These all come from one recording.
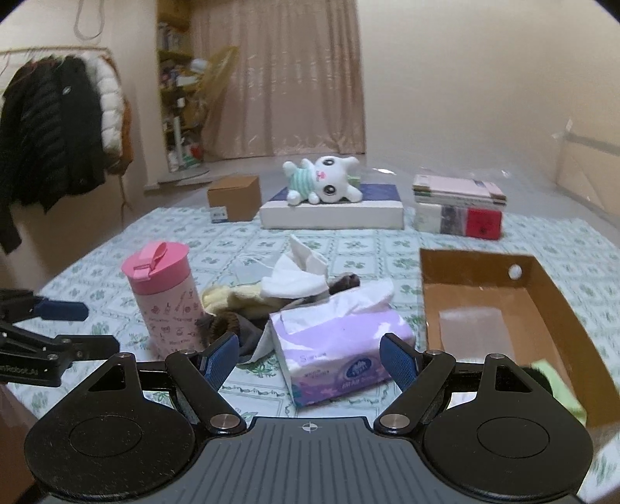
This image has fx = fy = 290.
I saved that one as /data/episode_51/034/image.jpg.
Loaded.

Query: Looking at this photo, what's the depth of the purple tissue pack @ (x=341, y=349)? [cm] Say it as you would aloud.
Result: Twenty-seven centimetres
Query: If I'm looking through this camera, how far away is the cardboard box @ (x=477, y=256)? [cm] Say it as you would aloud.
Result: Forty-two centimetres
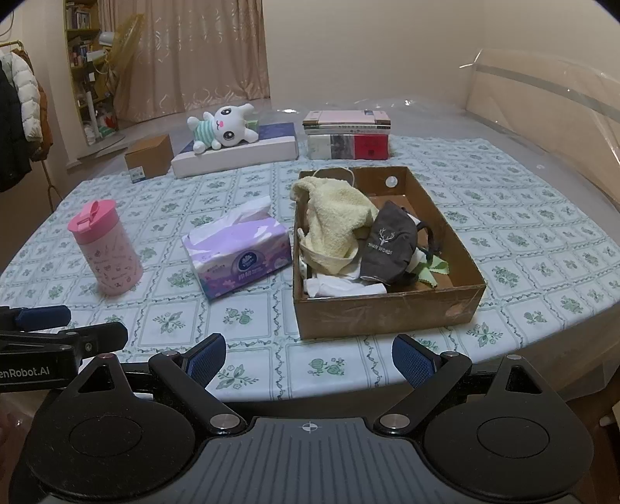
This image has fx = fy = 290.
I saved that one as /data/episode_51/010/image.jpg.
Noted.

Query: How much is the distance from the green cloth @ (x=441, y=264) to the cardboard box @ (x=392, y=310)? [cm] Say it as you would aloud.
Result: Fourteen centimetres
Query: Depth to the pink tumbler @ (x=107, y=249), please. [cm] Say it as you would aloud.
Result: Thirty-seven centimetres
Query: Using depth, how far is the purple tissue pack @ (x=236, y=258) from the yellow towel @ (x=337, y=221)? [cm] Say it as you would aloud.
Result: Fourteen centimetres
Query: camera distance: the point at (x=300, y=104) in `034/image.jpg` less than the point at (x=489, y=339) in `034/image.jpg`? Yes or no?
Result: No
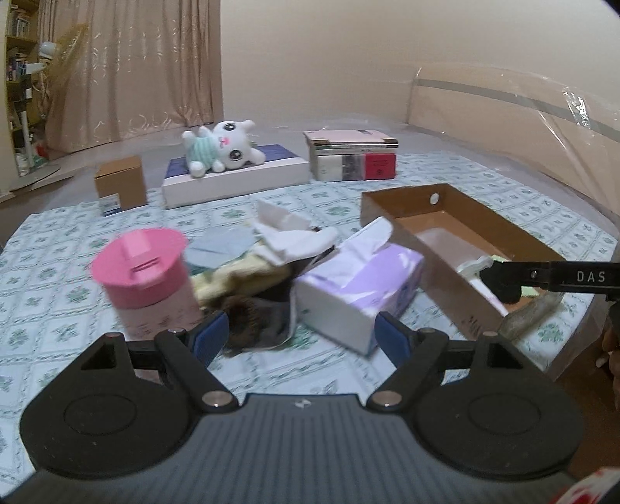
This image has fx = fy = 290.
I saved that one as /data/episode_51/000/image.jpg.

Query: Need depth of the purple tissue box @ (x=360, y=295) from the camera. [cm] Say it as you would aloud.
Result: Twenty-seven centimetres
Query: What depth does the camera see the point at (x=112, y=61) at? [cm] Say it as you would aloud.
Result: One hundred forty-six centimetres
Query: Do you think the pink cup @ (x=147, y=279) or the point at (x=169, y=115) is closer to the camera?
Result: The pink cup @ (x=147, y=279)
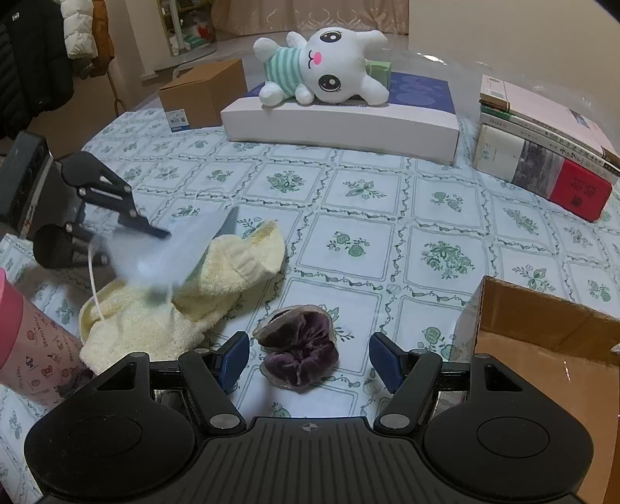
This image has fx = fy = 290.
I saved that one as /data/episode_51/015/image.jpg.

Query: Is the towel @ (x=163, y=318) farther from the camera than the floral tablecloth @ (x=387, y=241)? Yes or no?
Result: No
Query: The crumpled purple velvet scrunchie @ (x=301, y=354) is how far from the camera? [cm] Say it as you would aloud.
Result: Nineteen centimetres
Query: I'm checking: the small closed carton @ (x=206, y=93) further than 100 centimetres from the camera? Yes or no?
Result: No
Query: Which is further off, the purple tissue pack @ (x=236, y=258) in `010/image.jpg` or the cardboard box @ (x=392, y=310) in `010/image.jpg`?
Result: The purple tissue pack
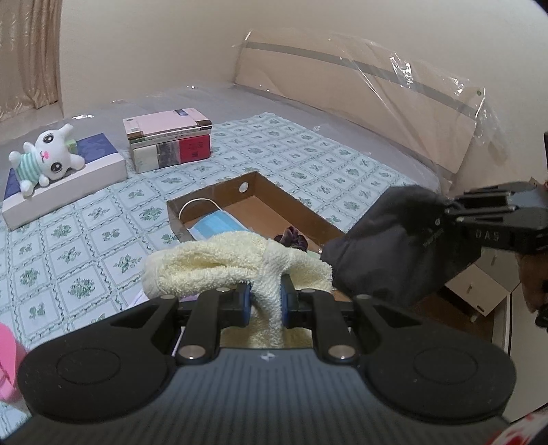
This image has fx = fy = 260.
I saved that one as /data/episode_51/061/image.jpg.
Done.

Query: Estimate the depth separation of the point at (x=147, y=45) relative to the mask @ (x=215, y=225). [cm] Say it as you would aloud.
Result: Sixty-five centimetres
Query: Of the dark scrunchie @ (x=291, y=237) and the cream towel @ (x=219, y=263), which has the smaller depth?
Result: The cream towel
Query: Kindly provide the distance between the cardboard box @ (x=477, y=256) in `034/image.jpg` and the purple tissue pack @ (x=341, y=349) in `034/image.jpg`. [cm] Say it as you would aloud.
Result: Thirty centimetres
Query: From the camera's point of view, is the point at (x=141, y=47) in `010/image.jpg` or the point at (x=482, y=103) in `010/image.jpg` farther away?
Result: The point at (x=141, y=47) in `010/image.jpg`
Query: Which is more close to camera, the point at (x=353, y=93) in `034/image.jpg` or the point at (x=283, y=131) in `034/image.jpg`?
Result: The point at (x=353, y=93) in `034/image.jpg`
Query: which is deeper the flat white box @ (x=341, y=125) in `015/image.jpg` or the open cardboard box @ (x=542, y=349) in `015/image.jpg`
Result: The flat white box
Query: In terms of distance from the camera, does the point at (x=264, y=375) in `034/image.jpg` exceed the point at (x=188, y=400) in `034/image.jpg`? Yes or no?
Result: Yes
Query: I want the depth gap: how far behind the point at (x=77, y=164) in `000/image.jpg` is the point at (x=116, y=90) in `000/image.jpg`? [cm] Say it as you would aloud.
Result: Twenty-nine centimetres
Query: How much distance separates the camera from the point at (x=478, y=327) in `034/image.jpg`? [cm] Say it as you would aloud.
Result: Thirty-two centimetres
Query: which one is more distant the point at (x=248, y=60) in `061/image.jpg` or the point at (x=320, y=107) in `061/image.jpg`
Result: The point at (x=248, y=60) in `061/image.jpg`
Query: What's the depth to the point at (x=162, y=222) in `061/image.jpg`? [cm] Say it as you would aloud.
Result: Forty-nine centimetres
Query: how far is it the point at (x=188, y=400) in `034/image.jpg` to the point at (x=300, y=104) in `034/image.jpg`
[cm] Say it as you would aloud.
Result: Two hundred thirty-eight centimetres
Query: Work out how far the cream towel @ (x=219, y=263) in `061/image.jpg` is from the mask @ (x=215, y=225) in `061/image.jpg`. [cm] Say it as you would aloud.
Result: Thirty-four centimetres
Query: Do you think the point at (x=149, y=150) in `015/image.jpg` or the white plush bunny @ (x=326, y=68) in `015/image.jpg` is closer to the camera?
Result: The white plush bunny @ (x=326, y=68) in `015/image.jpg`
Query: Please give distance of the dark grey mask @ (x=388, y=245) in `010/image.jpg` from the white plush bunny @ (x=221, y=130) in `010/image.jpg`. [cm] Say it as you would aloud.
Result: Fifty-nine centimetres
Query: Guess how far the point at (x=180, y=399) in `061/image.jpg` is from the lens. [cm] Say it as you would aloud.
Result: Four centimetres
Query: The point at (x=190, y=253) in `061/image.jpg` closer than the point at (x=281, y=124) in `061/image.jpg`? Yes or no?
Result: Yes
